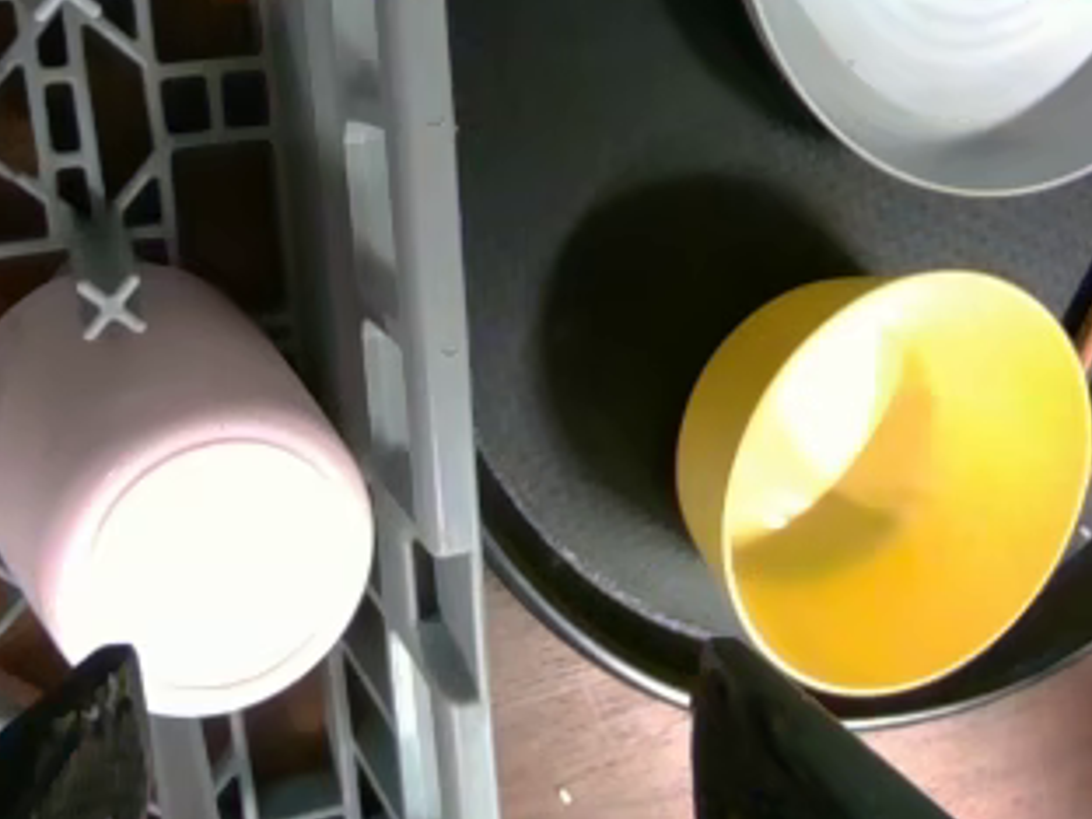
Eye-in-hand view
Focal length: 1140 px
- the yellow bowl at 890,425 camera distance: 35.3 cm
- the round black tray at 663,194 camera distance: 31.5 cm
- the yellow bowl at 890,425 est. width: 11.9 cm
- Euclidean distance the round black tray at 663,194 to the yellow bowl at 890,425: 11.1 cm
